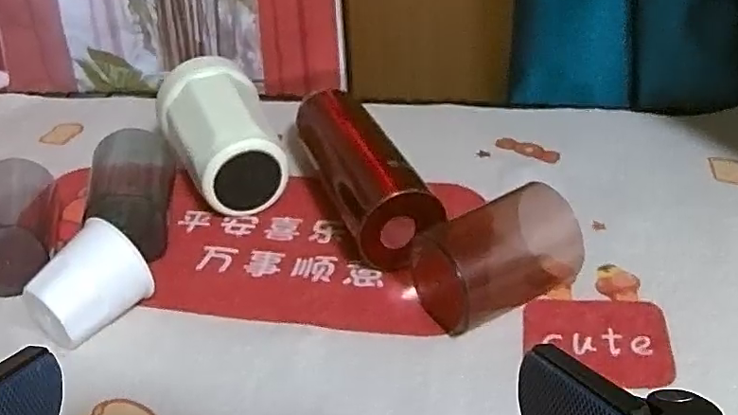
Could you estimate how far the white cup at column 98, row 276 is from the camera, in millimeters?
Roughly 428 millimeters.

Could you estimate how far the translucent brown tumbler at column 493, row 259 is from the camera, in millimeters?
Roughly 396 millimeters.

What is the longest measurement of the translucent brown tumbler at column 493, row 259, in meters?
Around 0.109 meters, longest side.

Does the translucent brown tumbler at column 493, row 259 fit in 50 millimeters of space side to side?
no

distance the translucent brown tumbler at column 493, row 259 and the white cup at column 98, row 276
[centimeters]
24.0 centimeters or so.

